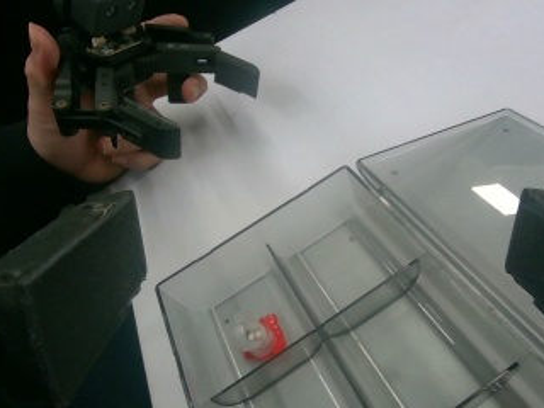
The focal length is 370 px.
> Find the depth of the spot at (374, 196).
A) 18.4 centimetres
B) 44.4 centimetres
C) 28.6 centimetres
A
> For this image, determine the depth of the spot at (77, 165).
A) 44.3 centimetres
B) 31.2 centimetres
B
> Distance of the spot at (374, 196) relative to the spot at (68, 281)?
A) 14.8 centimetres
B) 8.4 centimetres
A
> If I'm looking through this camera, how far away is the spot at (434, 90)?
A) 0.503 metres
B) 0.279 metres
B
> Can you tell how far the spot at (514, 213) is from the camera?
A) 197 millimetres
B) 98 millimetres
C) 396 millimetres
A
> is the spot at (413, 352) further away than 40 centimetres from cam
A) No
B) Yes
A
